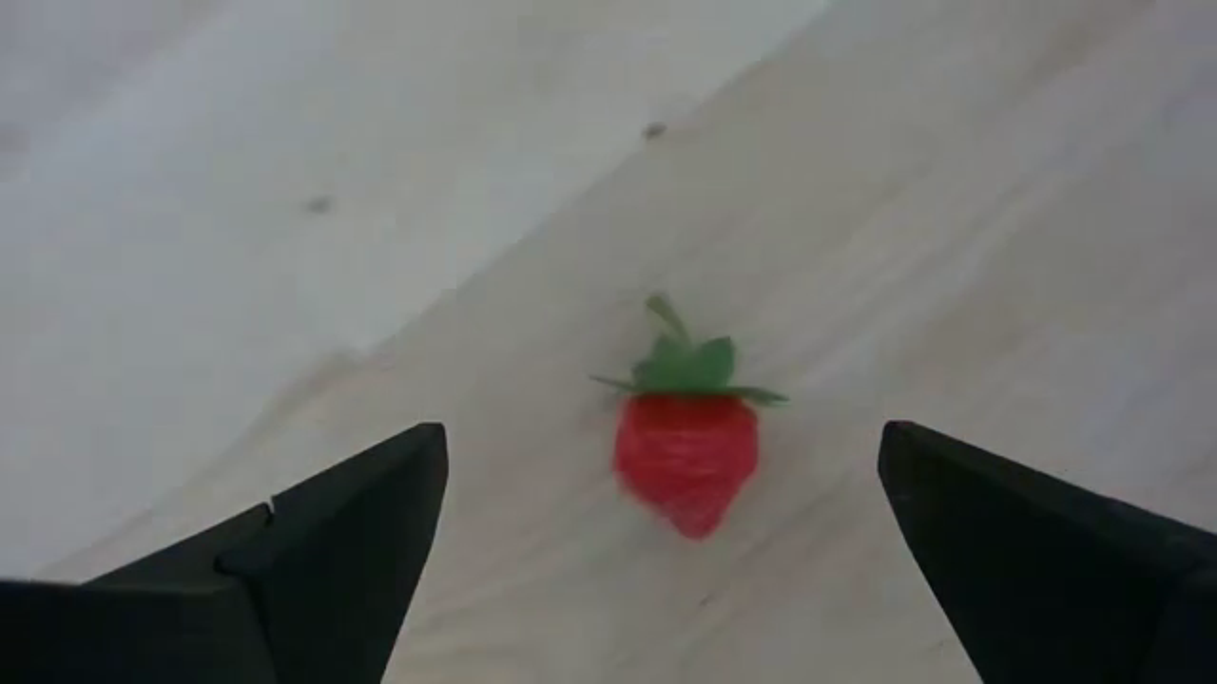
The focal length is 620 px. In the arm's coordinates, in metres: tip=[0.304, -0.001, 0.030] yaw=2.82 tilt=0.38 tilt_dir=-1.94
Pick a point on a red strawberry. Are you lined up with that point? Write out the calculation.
Red strawberry: pixel (689, 466)
Going straight down, the gripper lands at: (663, 446)
Gap right in the picture ≈ 0.006 m
Gap up in the picture ≈ -0.004 m
Picture right, in the arm's axes = (cos(yaw), sin(yaw)) = (cos(2.82), sin(2.82)) = (-0.949, 0.316)
Picture up, in the arm's axes = (-sin(yaw), cos(yaw)) = (-0.316, -0.949)
Move = gap right × picture right + gap up × picture up = 0.006 × (-0.949, 0.316) + (-0.004) × (-0.316, -0.949) = (-0.004, 0.006) m
Target = tip + move = (0.304, -0.001) + (-0.004, 0.006) = (0.300, 0.005) m
Distance to move = √((-0.004)² + 0.006²) = 0.007 m
Lined up (within 0.02 m)? 0.007 < 0.02, so yes
